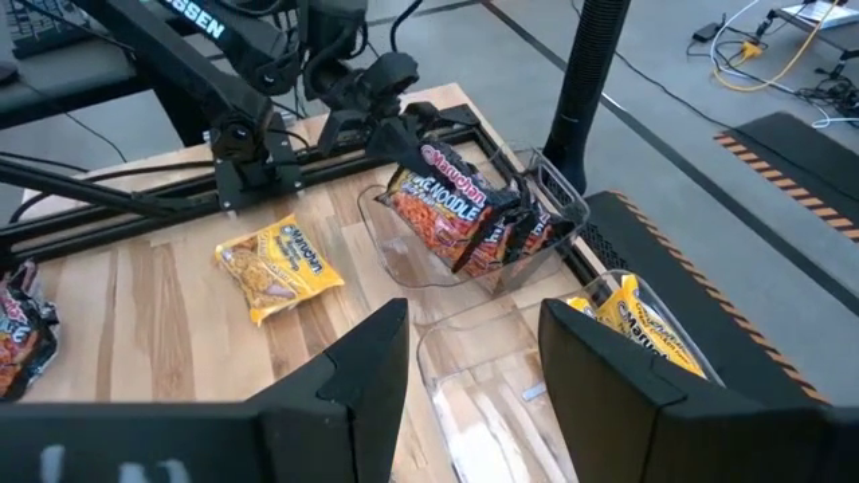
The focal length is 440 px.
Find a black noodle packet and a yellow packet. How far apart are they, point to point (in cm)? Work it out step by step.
Black noodle packet: pixel (28, 314), depth ≈ 47.9 cm
Yellow packet: pixel (282, 273), depth ≈ 55.9 cm
Offset across the image ≈ 26.0 cm
Depth offset = 55.9 - 47.9 = 8.0 cm
Total distance = √(offset across the image² + depth offset²) = √(26.0² + 8.0²) = 27.2 cm
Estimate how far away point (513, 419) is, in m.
0.476
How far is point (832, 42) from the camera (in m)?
1.885
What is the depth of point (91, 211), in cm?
64.5
